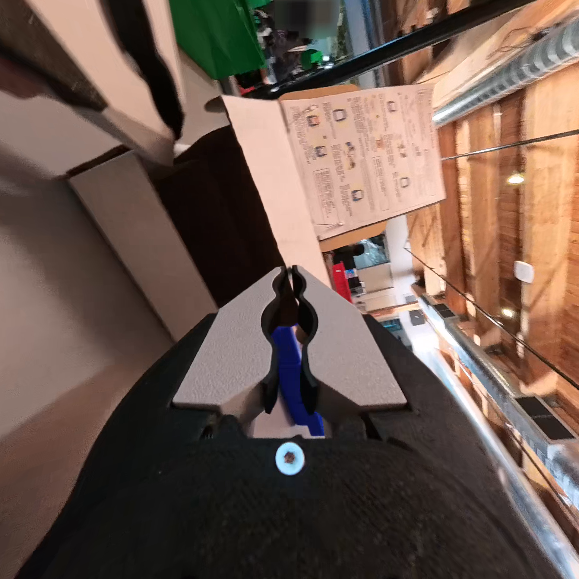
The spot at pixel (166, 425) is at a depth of 5.9 cm.
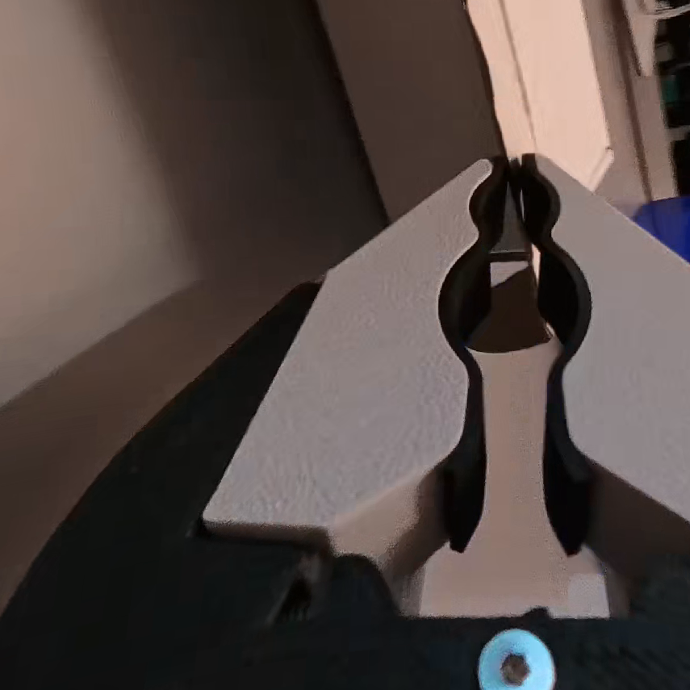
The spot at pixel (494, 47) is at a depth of 14.0 cm.
